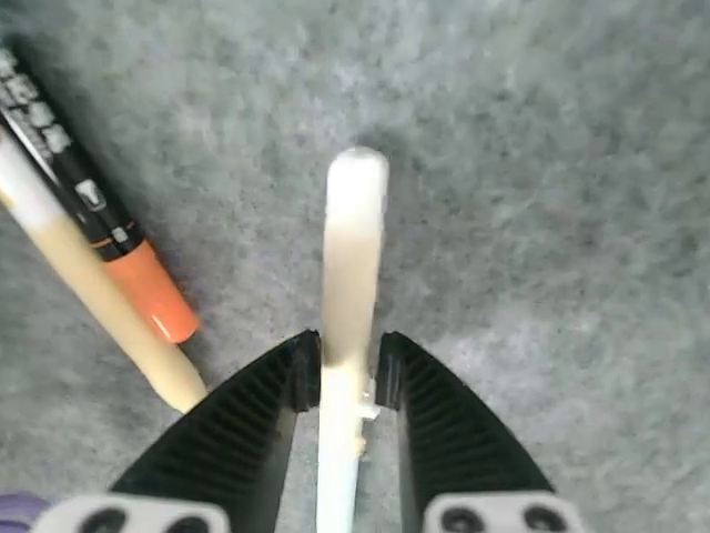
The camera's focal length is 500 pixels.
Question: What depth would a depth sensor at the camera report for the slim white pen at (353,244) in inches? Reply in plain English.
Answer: The slim white pen at (353,244) has a depth from the camera of 4.1 inches.

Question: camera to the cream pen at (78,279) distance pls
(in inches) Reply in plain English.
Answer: The cream pen at (78,279) appears at a camera distance of 4.4 inches.

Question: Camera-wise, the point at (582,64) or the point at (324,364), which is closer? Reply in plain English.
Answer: Of the point at (582,64) and the point at (324,364), the lower depth value goes to the point at (582,64).

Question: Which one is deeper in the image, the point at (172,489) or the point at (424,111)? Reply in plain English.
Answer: Of the point at (424,111) and the point at (172,489), the more distant from the viewpoint is the point at (424,111).

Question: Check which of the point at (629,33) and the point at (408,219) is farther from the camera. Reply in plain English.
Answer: Of the point at (629,33) and the point at (408,219), the one farther from the camera is the point at (408,219).

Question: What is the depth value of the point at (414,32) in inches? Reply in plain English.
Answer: In camera coordinates, the point at (414,32) has a depth of 3.7 inches.

